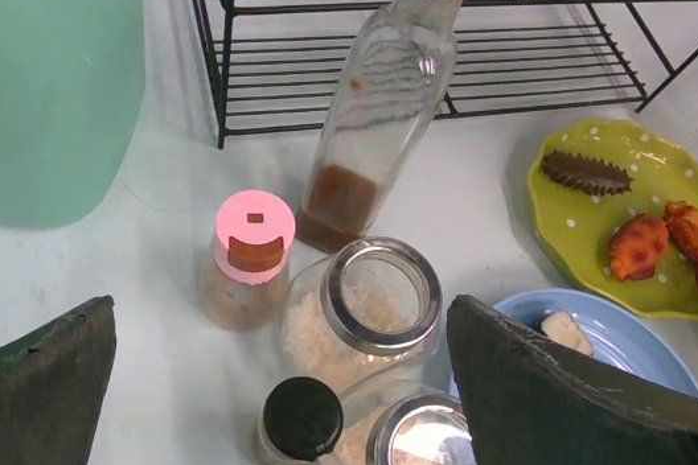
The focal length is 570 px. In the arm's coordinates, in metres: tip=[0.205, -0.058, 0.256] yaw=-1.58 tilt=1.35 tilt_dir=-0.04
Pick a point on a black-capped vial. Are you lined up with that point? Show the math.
Black-capped vial: at (300, 422)
Going straight down, the gripper lands at: (236, 443)
Error right in the image ≈ 0.028 m
Error up in the image ≈ -0.003 m
Image right, in the arm's axes = (cos(yaw), sin(yaw)) = (cos(-1.58), sin(-1.58)) = (-0.009, -1.000)
Image up, in the arm's axes = (-sin(yaw), cos(yaw)) = (1.000, -0.009)
Move = error right · image right + error up · image up = 0.028 · (-0.009, -1.000) + (-0.003) · (1.000, -0.009) = (-0.003, -0.028) m
New position = tip + move = (0.205, -0.058) + (-0.003, -0.028) = (0.202, -0.086) m
Distance to move = √((-0.003)² + (-0.028)²) = 0.028 m
Lined up (within 0.02 m)? 0.028 ≥ 0.02, so no
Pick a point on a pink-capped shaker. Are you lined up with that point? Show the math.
Pink-capped shaker: at (251, 251)
Going straight down, the gripper lands at: (236, 443)
Error right in the image ≈ 0.001 m
Error up in the image ≈ 0.089 m
Image right, in the arm's axes = (cos(yaw), sin(yaw)) = (cos(-1.58), sin(-1.58)) = (-0.009, -1.000)
Image up, in the arm's axes = (-sin(yaw), cos(yaw)) = (1.000, -0.009)
Move = error right · image right + error up · image up = 0.001 · (-0.009, -1.000) + 0.089 · (1.000, -0.009) = (0.089, -0.002) m
New position = tip + move = (0.205, -0.058) + (0.089, -0.002) = (0.294, -0.060) m
Distance to move = √(0.089² + (-0.002)²) = 0.089 m
Lined up (within 0.02 m)? 0.089 ≥ 0.02, so no
